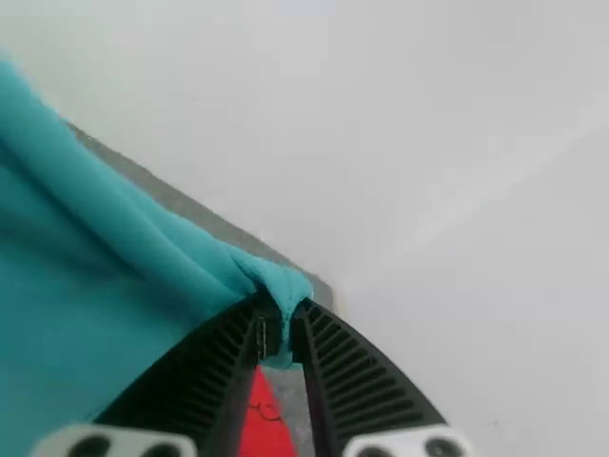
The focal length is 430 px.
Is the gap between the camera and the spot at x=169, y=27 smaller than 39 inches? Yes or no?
yes

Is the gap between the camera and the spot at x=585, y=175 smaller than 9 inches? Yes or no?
no

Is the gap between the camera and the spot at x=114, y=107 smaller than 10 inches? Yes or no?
no

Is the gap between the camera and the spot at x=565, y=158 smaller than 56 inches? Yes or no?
yes

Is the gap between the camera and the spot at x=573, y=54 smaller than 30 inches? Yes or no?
yes

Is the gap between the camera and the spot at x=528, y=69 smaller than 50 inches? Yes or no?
yes

